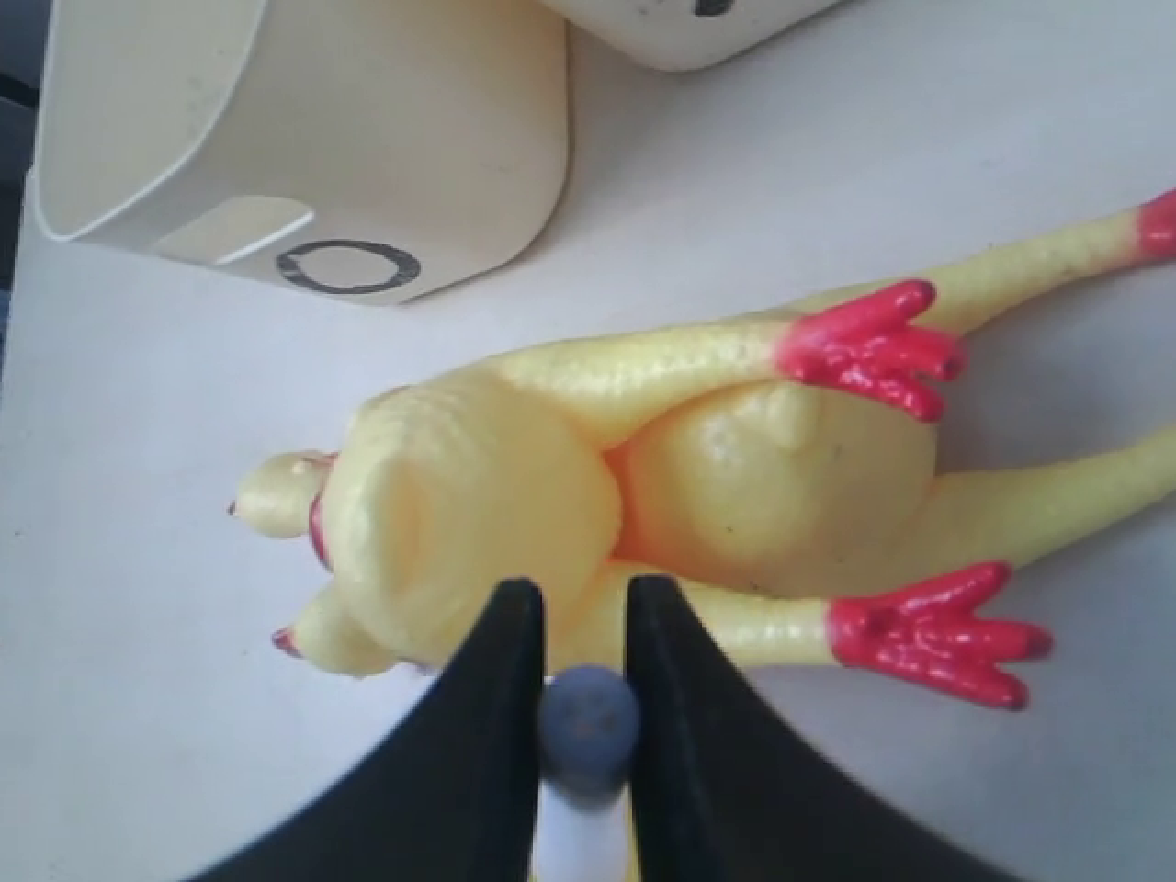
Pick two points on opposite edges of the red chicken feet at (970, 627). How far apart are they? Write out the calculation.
Real size ≈ 3.6 cm
Edge pixels: (863, 597), (1047, 650)
Size in pixels = √((1047 - 863)² + (650 - 597)²) = 191 px
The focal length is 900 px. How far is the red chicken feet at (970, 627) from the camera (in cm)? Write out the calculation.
Depth = focal length · real size / size in pixels = 900 · 3.6 / 191 = 17.0 cm
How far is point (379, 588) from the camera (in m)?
0.213
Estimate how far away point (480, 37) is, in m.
0.333
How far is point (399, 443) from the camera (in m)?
0.219
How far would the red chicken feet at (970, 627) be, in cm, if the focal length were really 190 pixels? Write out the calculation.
Depth = focal length · real size / size in pixels = 190 · 3.6 / 191 = 3.6 cm
